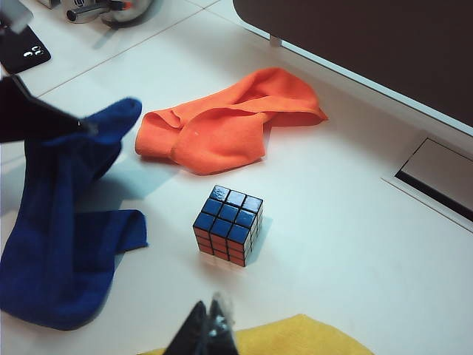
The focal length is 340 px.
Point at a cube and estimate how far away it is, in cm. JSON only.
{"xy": [227, 225], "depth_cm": 34.4}
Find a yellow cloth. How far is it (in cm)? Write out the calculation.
Pixel: (301, 336)
Edges: (236, 334), (346, 334)
Size in pixels = 346 - 236 = 110 px
Physical size ≈ 10.0 cm
Distance = focal length · physical size / size in pixels = 340 · 10.0 / 110 = 30.9 cm
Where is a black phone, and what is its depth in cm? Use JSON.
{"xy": [22, 49], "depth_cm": 63.5}
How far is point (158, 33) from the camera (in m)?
0.68
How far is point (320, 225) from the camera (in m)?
0.41
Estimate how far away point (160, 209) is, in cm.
42.7
